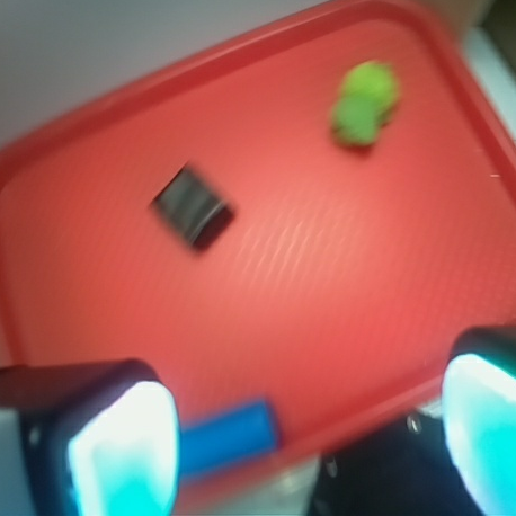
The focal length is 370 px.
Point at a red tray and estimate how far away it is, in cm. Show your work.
Pixel: (326, 307)
Edge pixels: (167, 68), (351, 437)
Apparent size = √((351 - 167)² + (437 - 68)²) = 412 px
Real size ≈ 30.7 cm
Depth = focal length · real size / apparent size = 370 · 30.7 / 412 = 27.6 cm
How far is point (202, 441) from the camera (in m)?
0.230
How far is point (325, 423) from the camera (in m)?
0.248
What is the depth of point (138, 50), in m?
0.271
